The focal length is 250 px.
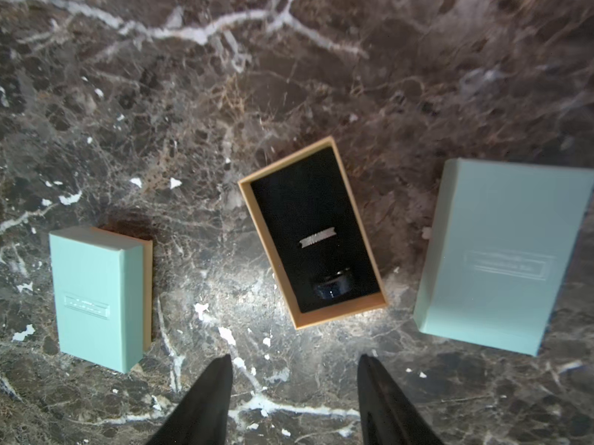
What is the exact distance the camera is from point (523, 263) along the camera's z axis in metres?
0.111

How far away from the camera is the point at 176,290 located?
0.170 metres

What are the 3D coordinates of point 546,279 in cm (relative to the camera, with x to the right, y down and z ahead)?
(10.9, 2.3, 11.1)

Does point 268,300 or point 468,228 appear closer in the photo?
point 468,228

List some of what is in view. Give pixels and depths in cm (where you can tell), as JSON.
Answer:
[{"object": "brown marble desk", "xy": [287, 95], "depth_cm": 13.4}, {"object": "dark glossy band", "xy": [329, 285]}, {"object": "pale silver band", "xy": [319, 236]}, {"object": "mint-green lift-off lid", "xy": [503, 259], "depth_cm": 11.3}]

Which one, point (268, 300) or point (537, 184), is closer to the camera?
point (537, 184)

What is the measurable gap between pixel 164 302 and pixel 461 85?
21.1 cm

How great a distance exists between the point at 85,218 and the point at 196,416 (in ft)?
0.564

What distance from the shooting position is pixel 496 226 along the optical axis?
0.364 feet

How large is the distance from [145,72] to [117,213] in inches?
3.41

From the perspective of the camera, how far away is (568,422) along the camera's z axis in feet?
0.443

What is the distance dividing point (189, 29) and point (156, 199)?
0.307 ft

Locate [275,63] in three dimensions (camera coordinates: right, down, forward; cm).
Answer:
(-1.1, -7.7, 13.3)

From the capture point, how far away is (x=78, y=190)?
172 millimetres

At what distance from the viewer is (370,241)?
14.0 cm

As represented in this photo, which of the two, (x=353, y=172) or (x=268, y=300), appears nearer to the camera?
(x=353, y=172)

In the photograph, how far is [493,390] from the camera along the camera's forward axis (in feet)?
0.459

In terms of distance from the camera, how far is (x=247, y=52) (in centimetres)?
13.5
